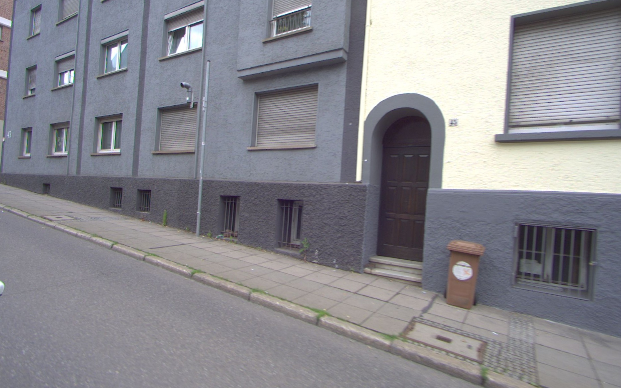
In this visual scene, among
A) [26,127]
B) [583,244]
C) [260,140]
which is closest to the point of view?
[583,244]

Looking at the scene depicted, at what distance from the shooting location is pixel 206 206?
8.36 meters

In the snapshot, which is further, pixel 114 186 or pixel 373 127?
pixel 114 186

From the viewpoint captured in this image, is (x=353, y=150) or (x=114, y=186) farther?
(x=114, y=186)

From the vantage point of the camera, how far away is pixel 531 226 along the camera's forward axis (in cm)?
482

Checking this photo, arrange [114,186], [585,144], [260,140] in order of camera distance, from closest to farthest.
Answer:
[585,144] < [260,140] < [114,186]

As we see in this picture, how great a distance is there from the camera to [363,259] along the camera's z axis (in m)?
6.06

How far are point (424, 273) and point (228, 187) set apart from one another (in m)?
4.85

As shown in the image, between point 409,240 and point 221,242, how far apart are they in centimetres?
431

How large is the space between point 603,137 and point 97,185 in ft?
43.2

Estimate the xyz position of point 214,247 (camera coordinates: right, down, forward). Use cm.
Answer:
(-210, 114, 724)

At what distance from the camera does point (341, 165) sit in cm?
650

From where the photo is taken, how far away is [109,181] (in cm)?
1094

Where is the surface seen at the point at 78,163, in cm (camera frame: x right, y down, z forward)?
(-847, -107, 1220)

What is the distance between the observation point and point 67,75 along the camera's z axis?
13411 millimetres

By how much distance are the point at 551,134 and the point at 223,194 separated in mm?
6632

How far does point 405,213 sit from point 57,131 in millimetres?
14743

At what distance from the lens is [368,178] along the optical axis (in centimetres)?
619

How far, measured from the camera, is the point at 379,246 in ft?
21.5

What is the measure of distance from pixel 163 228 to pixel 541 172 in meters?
8.50

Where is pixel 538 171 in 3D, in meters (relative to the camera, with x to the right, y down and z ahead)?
(3.36, -0.32, 4.85)

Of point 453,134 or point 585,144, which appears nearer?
point 585,144

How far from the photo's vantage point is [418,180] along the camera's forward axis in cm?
628
